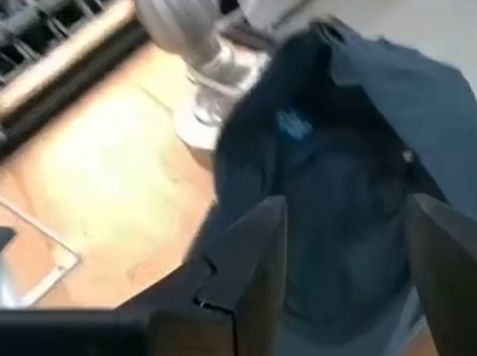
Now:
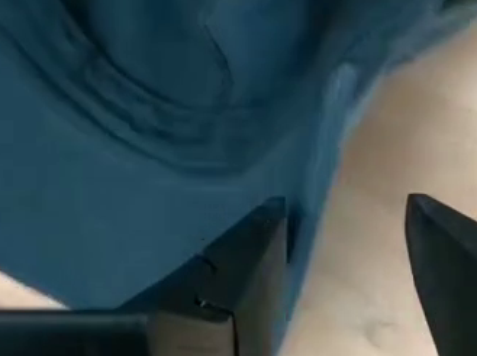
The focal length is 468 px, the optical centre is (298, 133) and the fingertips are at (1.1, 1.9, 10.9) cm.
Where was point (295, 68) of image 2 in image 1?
[391, 293]
